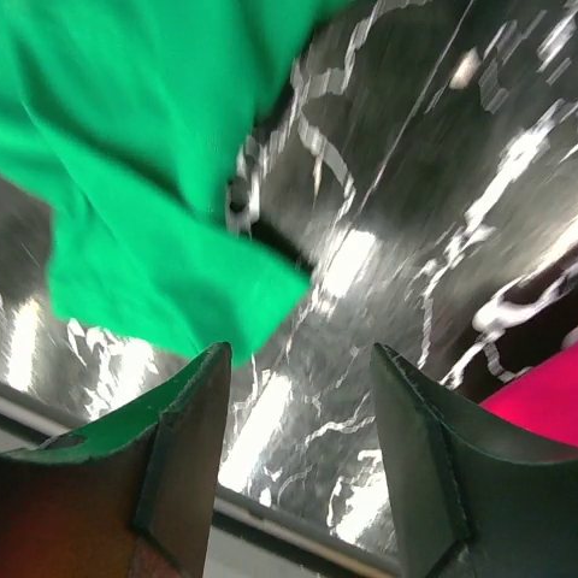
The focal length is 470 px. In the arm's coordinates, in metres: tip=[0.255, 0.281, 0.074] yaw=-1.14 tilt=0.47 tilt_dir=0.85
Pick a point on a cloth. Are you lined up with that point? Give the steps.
Cloth: at (116, 108)
Going straight down, the gripper lands at: (331, 272)
Error right in the image ≈ -0.085 m
Error up in the image ≈ 0.070 m
Image right, in the arm's axes = (cos(yaw), sin(yaw)) = (cos(-1.14), sin(-1.14)) = (0.418, -0.909)
Image up, in the arm's axes = (-sin(yaw), cos(yaw)) = (0.909, 0.418)
Move = error right × image right + error up × image up = -0.085 × (0.418, -0.909) + 0.070 × (0.909, 0.418) = (0.028, 0.107) m
Goal = tip + move = (0.255, 0.281) + (0.028, 0.107) = (0.283, 0.388) m
Length of the move = √(0.028² + 0.107²) = 0.111 m
Lined up (within 0.02 m)? 0.111 ≥ 0.02, so no
